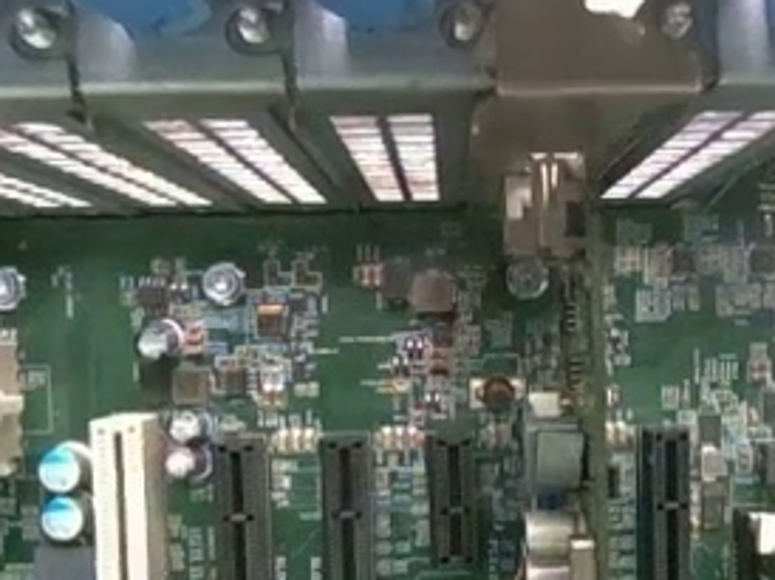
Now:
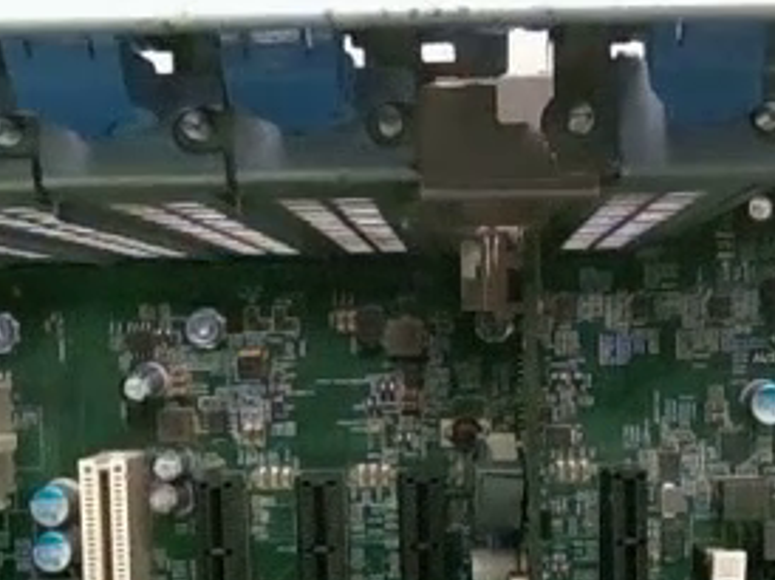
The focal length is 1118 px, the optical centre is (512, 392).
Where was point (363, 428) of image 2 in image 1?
[389, 389]
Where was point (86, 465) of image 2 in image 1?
[98, 427]
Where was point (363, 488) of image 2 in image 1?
[389, 451]
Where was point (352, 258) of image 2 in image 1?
[380, 209]
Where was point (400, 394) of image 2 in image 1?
[428, 353]
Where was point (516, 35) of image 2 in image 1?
out of view
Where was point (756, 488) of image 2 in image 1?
out of view
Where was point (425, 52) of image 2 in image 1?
out of view
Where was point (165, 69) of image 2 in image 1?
out of view
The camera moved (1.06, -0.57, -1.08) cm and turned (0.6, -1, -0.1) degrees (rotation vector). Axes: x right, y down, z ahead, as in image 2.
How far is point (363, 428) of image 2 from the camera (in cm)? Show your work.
Same point in image 1: (389, 389)
Lens distortion: small
Corrected for the turn = (389, 389) rotated by (-0.6, 1, 0.1) degrees = (409, 401)
Disparity in x = 409 - 363 = 46 px
Pixels from centre = 409 - 512 = -103 px
Depth = (focal length × move right - pixels from centre × move ahead) / disparity = (1118 × 1.06 - (-103) × (-1.08)) / 46 = (1185.08 - 111.24) / 46 = 1073.84 / 46 = 23.3 cm
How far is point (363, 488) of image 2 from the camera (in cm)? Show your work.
Same point in image 1: (389, 451)
Lens distortion: small
Corrected for the turn = (389, 451) rotated by (-0.6, 1, 0.1) degrees = (409, 462)
Disparity in x = 409 - 363 = 46 px
Pixels from centre = 409 - 512 = -103 px
Depth = (focal length × move right - pixels from centre × move ahead) / disparity = (1118 × 1.06 - (-103) × (-1.08)) / 46 = (1185.08 - 111.24) / 46 = 1073.84 / 46 = 23.3 cm
